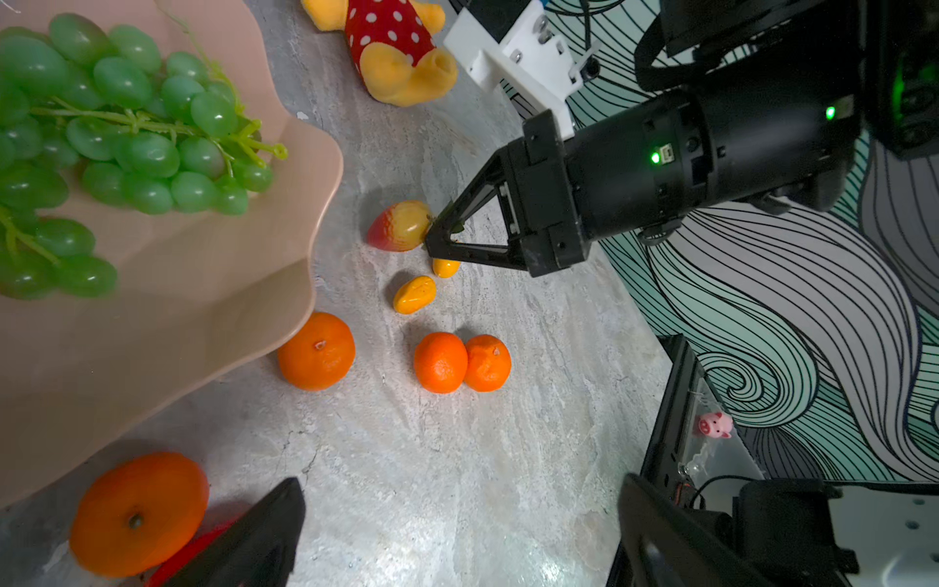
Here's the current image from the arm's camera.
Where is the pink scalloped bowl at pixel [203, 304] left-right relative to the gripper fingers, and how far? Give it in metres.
left: 0.128 m
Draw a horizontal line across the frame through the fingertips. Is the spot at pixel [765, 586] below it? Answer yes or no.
yes
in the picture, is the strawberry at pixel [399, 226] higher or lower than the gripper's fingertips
higher
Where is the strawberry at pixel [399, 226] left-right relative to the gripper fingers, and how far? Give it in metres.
left: 0.040 m
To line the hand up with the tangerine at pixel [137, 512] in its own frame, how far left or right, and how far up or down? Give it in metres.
left: 0.126 m; down: 0.039 m
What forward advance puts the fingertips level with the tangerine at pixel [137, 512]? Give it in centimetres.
2.0 cm
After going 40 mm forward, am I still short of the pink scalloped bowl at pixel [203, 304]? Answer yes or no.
yes
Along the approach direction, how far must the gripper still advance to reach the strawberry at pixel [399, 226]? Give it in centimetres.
16.2 cm
